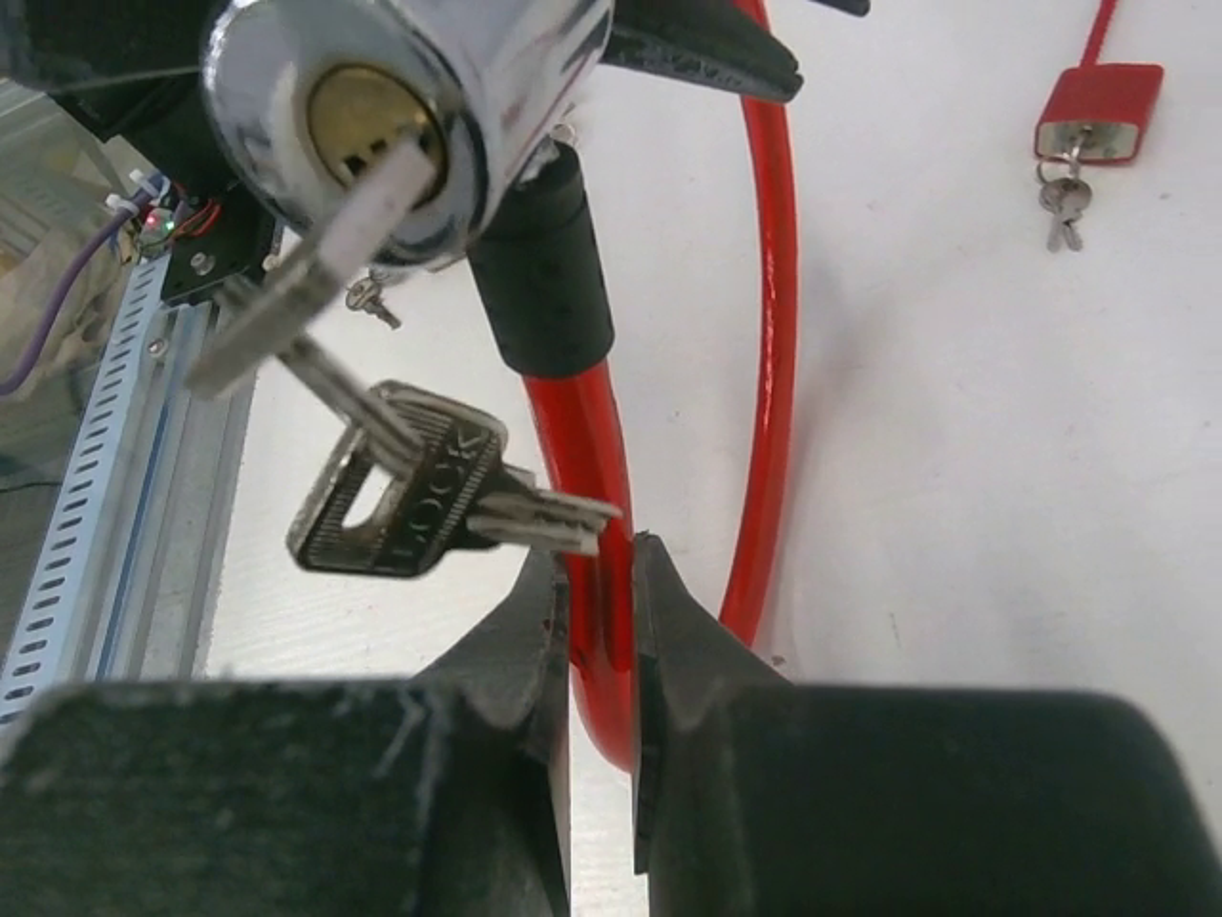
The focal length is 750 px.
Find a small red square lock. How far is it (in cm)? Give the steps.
Position in the image: (1104, 100)
Edge pixels: (1090, 163), (1105, 65)
Span in pixels = √((1105 - 1090)² + (163 - 65)²) = 99 px
Real span ≈ 3.5 cm
Distance from the camera = focal length × real span / span in pixels = 750 × 3.5 / 99 = 26.5 cm
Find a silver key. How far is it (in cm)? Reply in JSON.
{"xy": [1066, 195], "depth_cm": 26.7}
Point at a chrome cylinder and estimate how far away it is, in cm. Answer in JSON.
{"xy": [316, 85], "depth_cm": 6.1}
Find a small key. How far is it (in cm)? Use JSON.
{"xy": [464, 501], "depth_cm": 9.3}
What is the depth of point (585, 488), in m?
0.12
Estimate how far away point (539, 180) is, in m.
0.08
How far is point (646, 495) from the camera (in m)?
0.27
